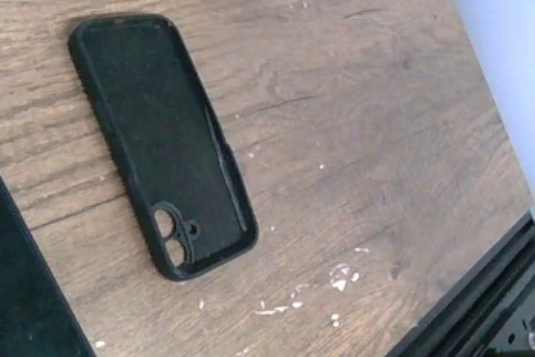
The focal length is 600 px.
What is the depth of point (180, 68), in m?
0.363
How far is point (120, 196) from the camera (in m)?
0.322
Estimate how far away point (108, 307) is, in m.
0.302
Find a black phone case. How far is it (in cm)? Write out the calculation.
Location: (173, 157)
Edge pixels: (116, 15), (216, 265)
Apparent size = √((216 − 116)² + (265 − 15)²) = 269 px
Physical size ≈ 15.2 cm
Distance from the camera = focal length × physical size ÷ apparent size = 600 × 15.2 ÷ 269 = 33.9 cm
